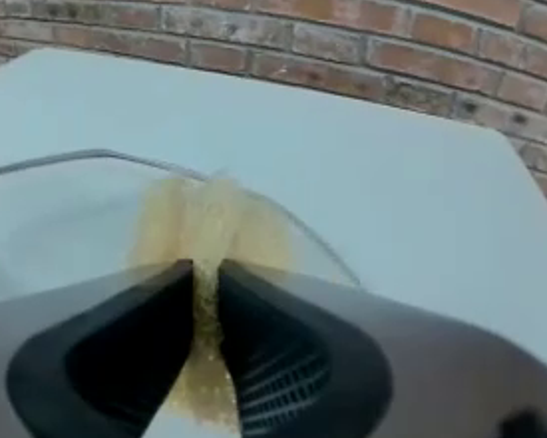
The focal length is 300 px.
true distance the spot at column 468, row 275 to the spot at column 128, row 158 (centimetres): 33
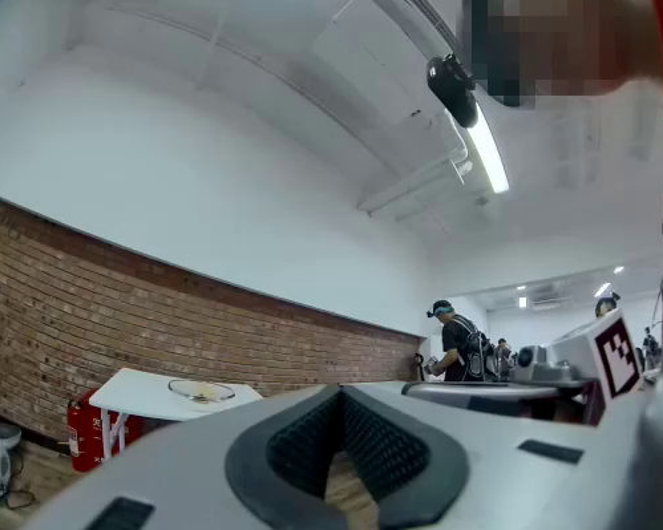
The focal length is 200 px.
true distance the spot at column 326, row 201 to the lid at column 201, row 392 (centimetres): 203
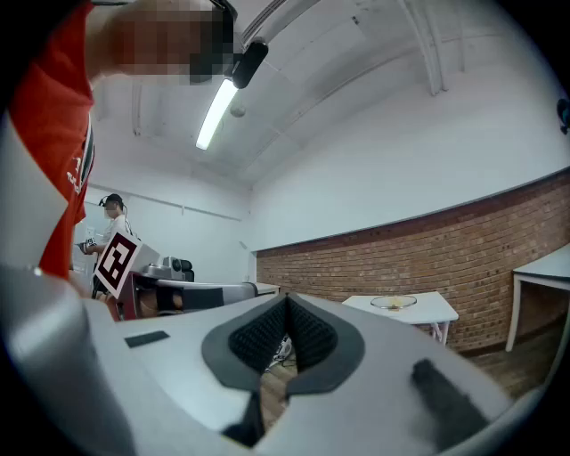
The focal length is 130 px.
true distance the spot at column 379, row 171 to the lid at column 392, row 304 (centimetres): 132
